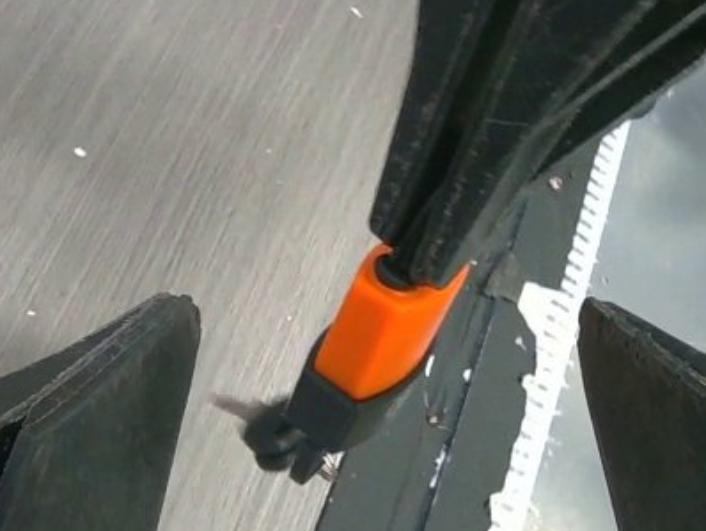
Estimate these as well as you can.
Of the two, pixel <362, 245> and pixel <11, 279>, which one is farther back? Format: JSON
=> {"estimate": "pixel <362, 245>"}
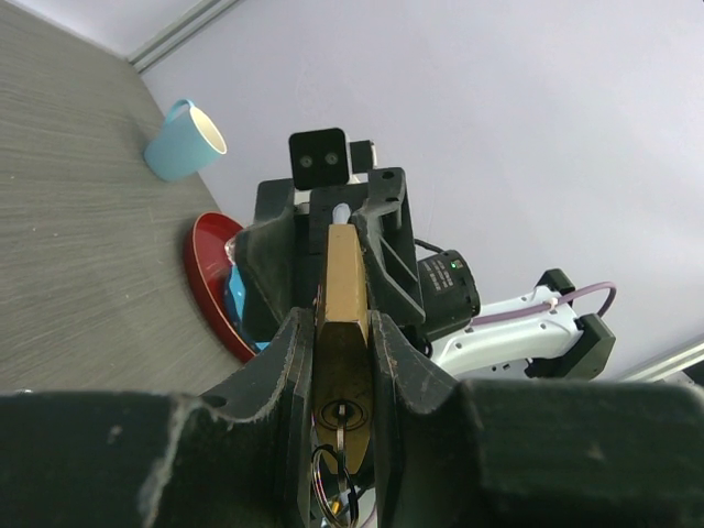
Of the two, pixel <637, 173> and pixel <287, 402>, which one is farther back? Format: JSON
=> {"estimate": "pixel <637, 173>"}
